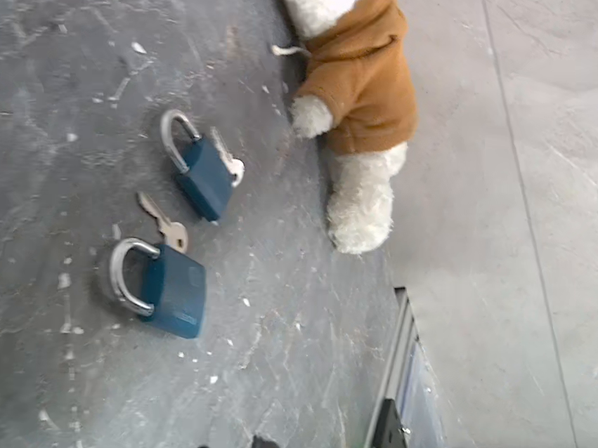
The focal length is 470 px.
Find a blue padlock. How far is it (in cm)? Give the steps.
Pixel: (170, 305)
Edges: (143, 321), (173, 248)
Size in the image = √((173 - 143)² + (321 - 248)²) = 79 px
Physical size ≈ 3.6 cm
Depth = focal length · physical size / size in the image = 470 · 3.6 / 79 = 21.4 cm
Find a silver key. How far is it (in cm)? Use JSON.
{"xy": [170, 234], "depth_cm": 25.6}
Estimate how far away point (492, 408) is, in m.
0.716
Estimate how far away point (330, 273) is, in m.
0.458
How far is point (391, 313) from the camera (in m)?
0.622
